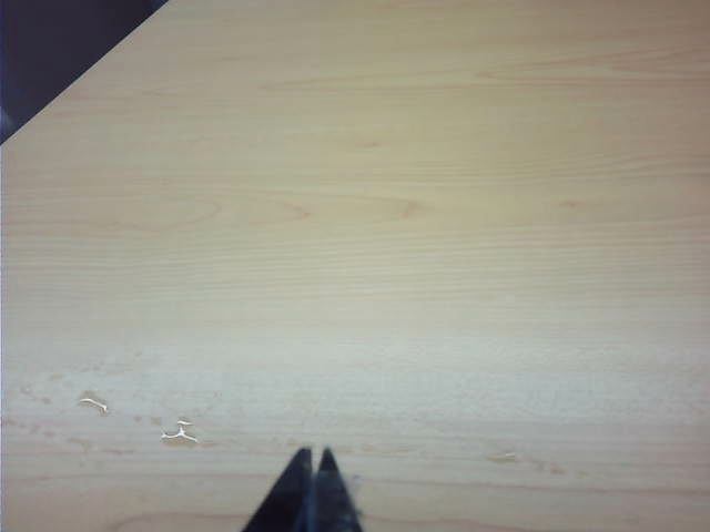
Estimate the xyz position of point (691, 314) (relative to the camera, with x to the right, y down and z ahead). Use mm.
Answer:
(153, 22, 237)

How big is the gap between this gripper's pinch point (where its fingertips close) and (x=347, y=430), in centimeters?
12.2

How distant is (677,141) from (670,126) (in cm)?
2.1

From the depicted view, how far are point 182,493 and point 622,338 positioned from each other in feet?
0.661

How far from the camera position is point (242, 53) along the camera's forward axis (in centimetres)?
54.9

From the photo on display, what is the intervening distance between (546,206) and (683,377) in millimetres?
126

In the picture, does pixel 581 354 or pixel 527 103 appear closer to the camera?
pixel 581 354

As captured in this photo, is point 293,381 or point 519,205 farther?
point 519,205

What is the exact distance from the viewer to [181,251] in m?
0.311

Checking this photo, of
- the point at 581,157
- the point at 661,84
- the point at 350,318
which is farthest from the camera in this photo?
the point at 661,84

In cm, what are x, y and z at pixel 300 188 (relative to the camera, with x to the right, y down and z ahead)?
(-4.4, -5.4, 34.7)

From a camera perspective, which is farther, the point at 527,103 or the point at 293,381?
the point at 527,103

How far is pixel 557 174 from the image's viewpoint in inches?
12.93

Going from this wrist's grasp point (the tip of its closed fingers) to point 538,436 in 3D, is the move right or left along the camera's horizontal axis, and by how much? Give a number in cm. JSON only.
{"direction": "right", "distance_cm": 7.9}

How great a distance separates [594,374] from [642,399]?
0.020 meters

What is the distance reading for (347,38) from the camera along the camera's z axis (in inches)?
21.72

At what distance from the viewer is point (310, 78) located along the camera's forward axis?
1.582 feet

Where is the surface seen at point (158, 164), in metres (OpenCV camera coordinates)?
(-0.160, -0.080, 0.392)

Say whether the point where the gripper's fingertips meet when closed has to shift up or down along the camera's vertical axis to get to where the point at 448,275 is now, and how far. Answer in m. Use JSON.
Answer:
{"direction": "up", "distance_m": 0.034}

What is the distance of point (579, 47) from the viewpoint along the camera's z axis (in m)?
0.472

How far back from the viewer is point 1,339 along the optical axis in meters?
0.273

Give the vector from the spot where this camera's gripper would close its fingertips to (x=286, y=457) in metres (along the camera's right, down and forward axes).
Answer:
(-0.023, 0.041, 0.114)

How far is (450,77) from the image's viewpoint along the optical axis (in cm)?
45.2

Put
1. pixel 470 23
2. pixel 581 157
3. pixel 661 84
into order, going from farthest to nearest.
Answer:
pixel 470 23 → pixel 661 84 → pixel 581 157

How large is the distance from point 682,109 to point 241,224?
32.9cm

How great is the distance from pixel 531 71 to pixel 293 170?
0.773ft

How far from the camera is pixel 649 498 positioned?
7.12 inches
